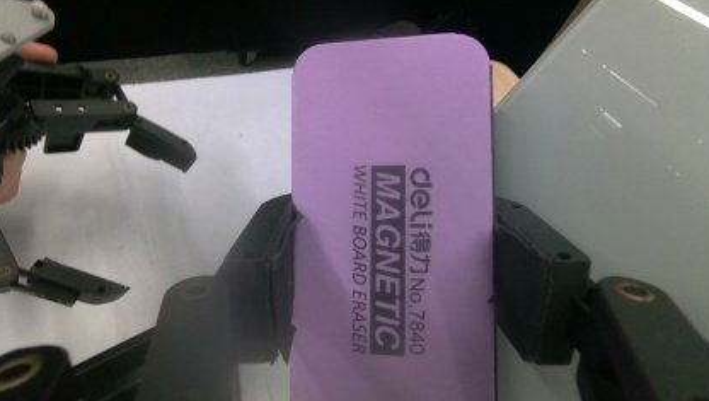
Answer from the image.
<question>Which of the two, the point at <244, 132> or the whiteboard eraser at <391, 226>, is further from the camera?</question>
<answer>The point at <244, 132></answer>
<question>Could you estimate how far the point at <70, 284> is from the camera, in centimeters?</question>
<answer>About 16.7 centimeters</answer>
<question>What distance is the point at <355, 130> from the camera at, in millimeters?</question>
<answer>About 84 millimeters</answer>
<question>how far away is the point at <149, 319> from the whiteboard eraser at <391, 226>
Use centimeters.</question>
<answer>About 21.5 centimeters</answer>
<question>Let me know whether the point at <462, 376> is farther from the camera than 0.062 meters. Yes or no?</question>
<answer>Yes</answer>
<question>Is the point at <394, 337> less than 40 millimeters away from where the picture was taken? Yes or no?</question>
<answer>No</answer>
